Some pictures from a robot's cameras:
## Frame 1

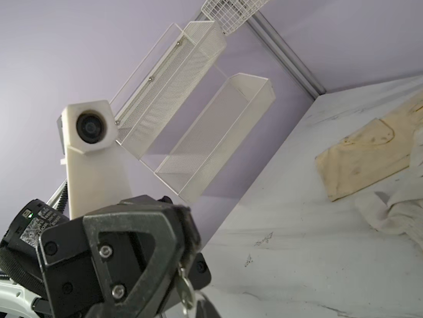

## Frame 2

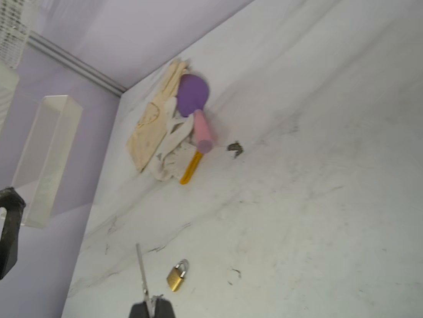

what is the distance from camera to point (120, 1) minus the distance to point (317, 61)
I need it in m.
0.19 m

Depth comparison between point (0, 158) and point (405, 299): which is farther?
Point (0, 158)

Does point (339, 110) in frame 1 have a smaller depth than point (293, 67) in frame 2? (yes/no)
No

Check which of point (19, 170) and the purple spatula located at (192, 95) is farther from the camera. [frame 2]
Point (19, 170)

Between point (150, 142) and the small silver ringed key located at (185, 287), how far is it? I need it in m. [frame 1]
0.51 m

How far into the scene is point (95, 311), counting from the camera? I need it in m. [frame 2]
0.53 m

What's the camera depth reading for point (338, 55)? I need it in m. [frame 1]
0.73 m

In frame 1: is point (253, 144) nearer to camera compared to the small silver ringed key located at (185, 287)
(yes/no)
No

